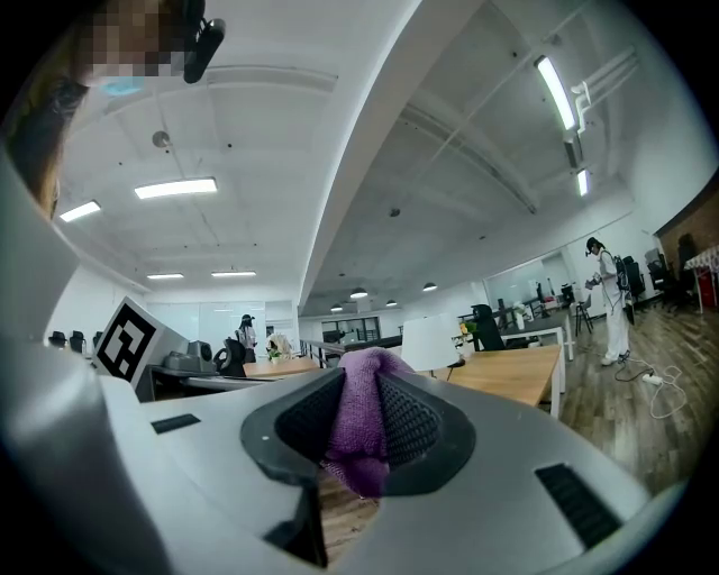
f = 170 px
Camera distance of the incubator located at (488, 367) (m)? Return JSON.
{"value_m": null}
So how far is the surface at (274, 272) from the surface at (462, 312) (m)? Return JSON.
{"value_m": 7.39}
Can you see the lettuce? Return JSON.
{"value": false}
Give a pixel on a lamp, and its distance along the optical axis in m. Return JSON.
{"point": [429, 343], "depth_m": 0.53}
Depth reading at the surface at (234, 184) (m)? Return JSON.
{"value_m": 2.41}
